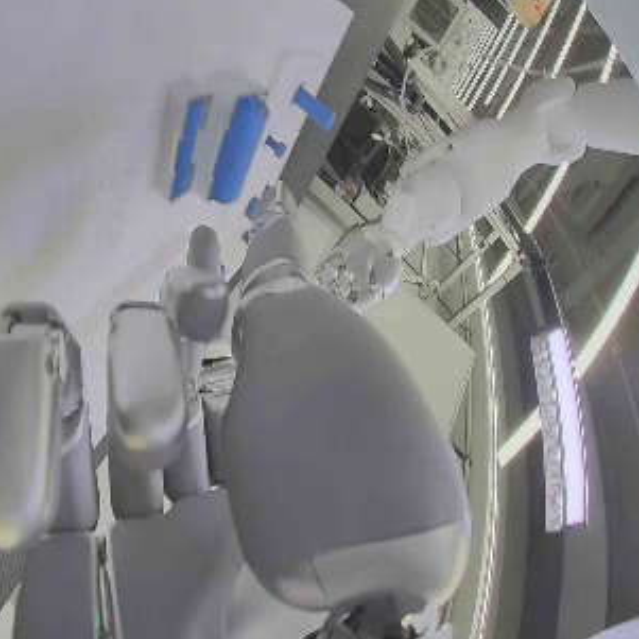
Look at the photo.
How far away does the spot at column 240, row 30 sit from the point where this was shot? Measure in cm. A rough figure will do. Number only.

13

I want to know how far the blue bars at column 238, row 149 is from the camera. Measure in cm. A rough figure will do. Number only.

16

What depth does the camera see the spot at column 3, row 236 at? Measure in cm. A rough figure will do. Number only.

6

Work out how far the spot at column 28, row 223 is from the camera's viewpoint. Measure in cm. A rough figure will do. Number only.

7

Does the spot at column 90, row 160 or the spot at column 374, row 173 sit farther from the camera?

spot at column 374, row 173

Seen from the camera, which is farther off, the spot at column 62, row 139 or the spot at column 446, row 344?

spot at column 446, row 344

